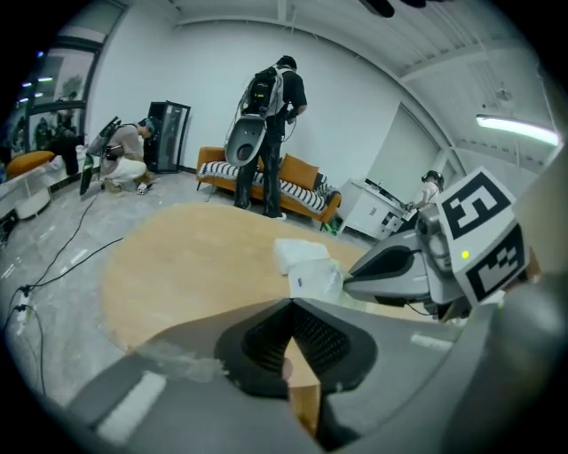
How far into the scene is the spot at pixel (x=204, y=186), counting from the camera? 1574 mm.
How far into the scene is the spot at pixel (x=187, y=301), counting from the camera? 174 mm.
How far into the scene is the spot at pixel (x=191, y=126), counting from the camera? 1426 mm.
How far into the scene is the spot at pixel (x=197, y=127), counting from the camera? 1448 mm.
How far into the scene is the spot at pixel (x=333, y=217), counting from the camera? 2080 mm.
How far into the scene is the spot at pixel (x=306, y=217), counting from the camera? 1903 mm.
